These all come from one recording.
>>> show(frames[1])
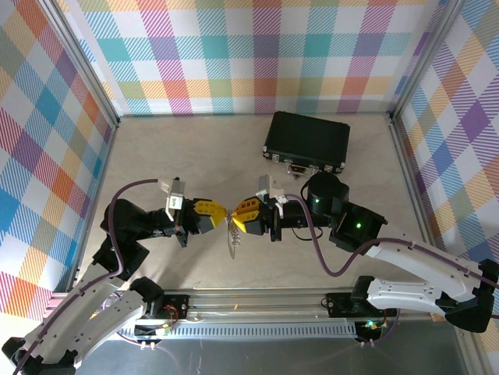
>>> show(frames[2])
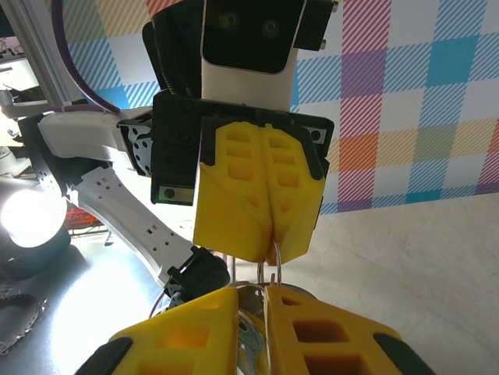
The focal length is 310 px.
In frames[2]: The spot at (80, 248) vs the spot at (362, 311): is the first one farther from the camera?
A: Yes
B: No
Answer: A
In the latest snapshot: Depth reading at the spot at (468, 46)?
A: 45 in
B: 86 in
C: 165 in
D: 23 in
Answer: D
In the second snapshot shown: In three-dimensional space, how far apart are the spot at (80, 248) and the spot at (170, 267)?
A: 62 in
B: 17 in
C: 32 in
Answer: B
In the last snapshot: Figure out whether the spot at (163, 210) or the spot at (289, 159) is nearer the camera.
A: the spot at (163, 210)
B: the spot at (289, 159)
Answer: B
